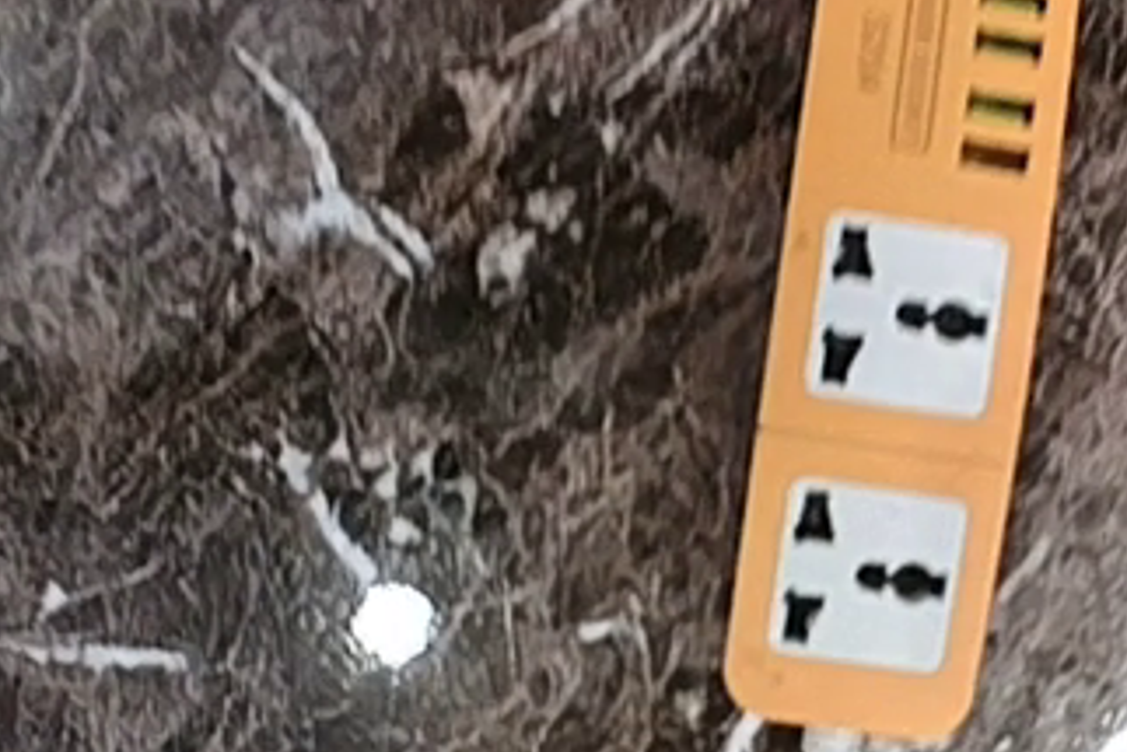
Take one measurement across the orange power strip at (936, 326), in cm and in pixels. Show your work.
True size ≈ 4.8 cm
Edges: (778, 304), (1034, 340)
Size in the image = √((1034 - 778)² + (340 - 304)²) = 259 px
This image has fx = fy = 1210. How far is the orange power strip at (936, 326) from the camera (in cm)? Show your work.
Depth = focal length × true size / size in the image = 1210 × 4.8 / 259 = 22.4 cm
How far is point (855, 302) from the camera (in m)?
0.217
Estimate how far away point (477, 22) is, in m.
0.240
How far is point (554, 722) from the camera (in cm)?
26.6
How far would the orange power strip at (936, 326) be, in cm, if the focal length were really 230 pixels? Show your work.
Depth = focal length × true size / size in the image = 230 × 4.8 / 259 = 4.3 cm
